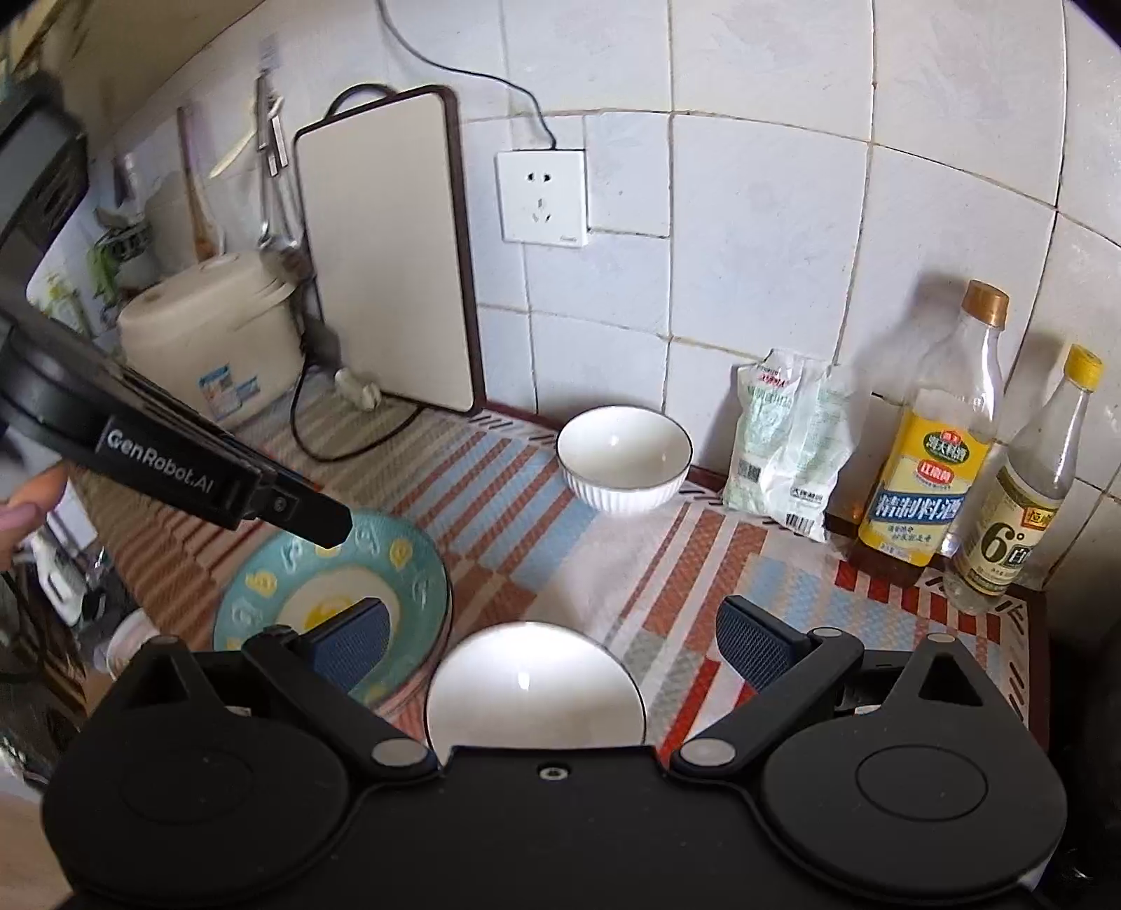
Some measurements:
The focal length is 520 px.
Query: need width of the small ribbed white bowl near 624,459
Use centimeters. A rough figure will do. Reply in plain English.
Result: The small ribbed white bowl near 624,459 has a width of 11 centimeters.
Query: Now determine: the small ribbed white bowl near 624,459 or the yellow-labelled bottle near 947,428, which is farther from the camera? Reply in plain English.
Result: Comparing the yellow-labelled bottle near 947,428 and the small ribbed white bowl near 624,459, the more distant object is the small ribbed white bowl.
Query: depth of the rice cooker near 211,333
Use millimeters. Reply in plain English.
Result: In this image, the depth of the rice cooker near 211,333 is roughly 529 millimeters.
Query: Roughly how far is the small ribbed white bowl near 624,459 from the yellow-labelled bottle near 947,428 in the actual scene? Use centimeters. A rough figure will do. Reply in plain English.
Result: The 3D distance between the small ribbed white bowl near 624,459 and the yellow-labelled bottle near 947,428 comes to 29 centimeters.
